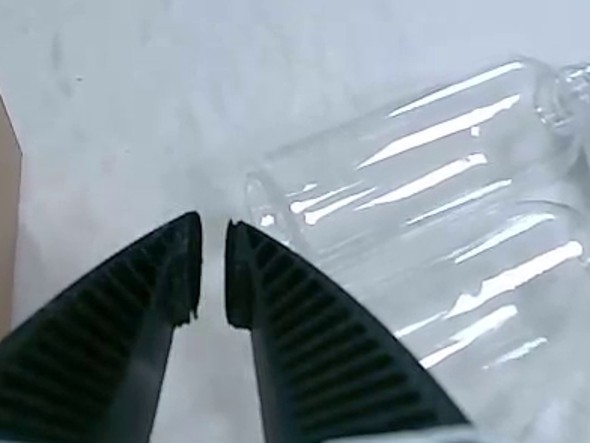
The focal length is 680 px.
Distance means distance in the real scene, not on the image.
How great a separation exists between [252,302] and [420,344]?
0.302ft

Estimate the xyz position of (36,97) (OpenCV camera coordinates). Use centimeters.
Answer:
(-8.7, -4.2, 22.1)

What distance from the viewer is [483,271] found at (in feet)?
0.694

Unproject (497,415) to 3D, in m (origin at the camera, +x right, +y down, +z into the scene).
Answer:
(0.054, 0.052, 0.194)

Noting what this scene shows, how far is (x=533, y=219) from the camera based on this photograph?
0.222 metres

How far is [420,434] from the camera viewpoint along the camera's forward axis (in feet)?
0.271

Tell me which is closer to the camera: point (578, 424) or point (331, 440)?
point (331, 440)

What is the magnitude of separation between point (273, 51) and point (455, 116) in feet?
0.222

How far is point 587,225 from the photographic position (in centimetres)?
22.3

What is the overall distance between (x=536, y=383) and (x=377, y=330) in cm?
11.2

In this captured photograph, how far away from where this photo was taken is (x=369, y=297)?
0.204 meters

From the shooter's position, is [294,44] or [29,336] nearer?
[29,336]

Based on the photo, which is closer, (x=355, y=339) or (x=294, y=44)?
(x=355, y=339)

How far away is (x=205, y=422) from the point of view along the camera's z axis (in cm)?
18.5

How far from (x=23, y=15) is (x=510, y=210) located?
0.597 ft

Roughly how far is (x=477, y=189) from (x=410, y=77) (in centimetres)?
4.8

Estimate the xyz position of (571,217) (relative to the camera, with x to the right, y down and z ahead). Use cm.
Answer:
(8.7, -0.2, 22.4)

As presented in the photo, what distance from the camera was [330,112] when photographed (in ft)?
0.762

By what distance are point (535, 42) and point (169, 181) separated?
14.6 cm

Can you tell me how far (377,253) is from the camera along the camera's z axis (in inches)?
8.27

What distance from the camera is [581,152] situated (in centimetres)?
23.4
